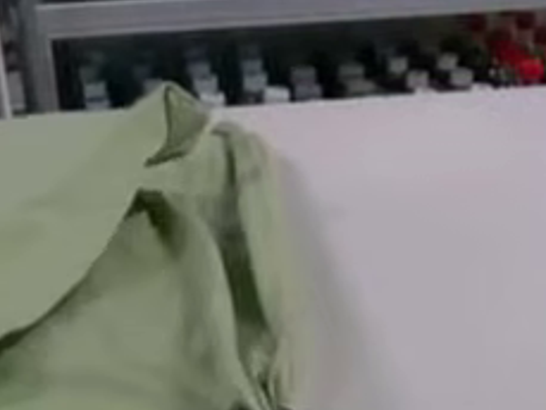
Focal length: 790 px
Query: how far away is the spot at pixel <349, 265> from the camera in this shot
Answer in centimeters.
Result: 30.4 cm.
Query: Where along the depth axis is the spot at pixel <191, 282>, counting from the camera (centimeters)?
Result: 27.9 cm.
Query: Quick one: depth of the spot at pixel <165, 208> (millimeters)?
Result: 309 mm.
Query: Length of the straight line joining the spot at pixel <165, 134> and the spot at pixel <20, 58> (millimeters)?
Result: 574 mm.
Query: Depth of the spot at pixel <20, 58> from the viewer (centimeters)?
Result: 88.7 cm.
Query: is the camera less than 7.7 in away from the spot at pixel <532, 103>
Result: No.
